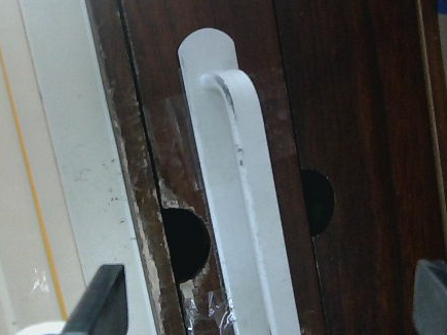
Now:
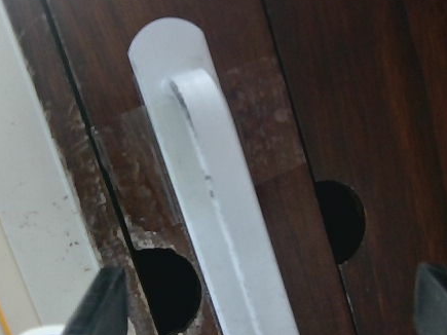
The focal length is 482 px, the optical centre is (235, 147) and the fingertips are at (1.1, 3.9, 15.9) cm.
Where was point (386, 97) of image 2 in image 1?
[357, 110]
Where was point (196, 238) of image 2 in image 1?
[213, 203]
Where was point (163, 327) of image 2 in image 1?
[178, 272]
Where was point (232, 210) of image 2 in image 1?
[255, 176]
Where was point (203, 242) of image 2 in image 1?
[218, 206]
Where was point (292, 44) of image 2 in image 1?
[294, 61]
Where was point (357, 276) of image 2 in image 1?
[324, 247]
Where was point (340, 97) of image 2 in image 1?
[325, 105]
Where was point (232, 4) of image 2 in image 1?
[255, 24]
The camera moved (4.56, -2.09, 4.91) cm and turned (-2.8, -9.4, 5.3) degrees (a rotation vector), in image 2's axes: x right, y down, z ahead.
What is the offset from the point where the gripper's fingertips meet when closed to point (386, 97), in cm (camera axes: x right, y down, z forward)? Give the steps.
Match in image 1: (357, 110)
Lens distortion: small
Corrected for the turn = (357, 110) rotated by (2.8, 9.4, -5.3) degrees = (441, 68)
Parallax in x = 441 - 386 = 55 px
Pixels from centre = 441 - 235 = 206 px
Depth = (focal length × move right - pixels from centre × move ahead) / parallax = (482 × 4.56 - 206 × 4.91) / 55 = (2197.92 - 1011.46) / 55 = 1186.46 / 55 = 21.6 cm
Right of the camera = (x - centre x) × depth / focal length = (386 - 235) × 21.6 / 482 = 6.8 cm
Down from the camera = (y - centre y) × depth / focal length = (97 - 147) × 21.6 / 482 = -2.2 cm
Offset = (right, down, depth) - fingertips = (6.8, -2.2, 21.6) - (1.1, 3.9, 15.9) = (5.7, -6.1, 5.7) cm
If I closed now, would that point be between the fingertips? no
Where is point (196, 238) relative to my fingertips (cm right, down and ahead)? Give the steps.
Match in image 1: (213, 203)
Lens distortion: small
Corrected for the turn = (213, 203) rotated by (2.8, 9.4, -5.3) degrees = (296, 178)
Parallax in x = 296 - 196 = 100 px
Pixels from centre = 296 - 235 = 61 px
Depth = (focal length × move right - pixels from centre × move ahead) / parallax = (482 × 4.56 - 61 × 4.91) / 100 = (2197.92 - 299.51) / 100 = 1898.41 / 100 = 19.0 cm
Right of the camera = (x - centre x) × depth / focal length = (196 - 235) × 19.0 / 482 = -1.5 cm
Down from the camera = (y - centre y) × depth / focal length = (238 - 147) × 19.0 / 482 = 3.6 cm
Offset = (right, down, depth) - fingertips = (-1.5, 3.6, 19.0) - (1.1, 3.9, 15.9) = (-2.6, -0.3, 3.1) cm
If I closed now, would that point be between the fingertips? no
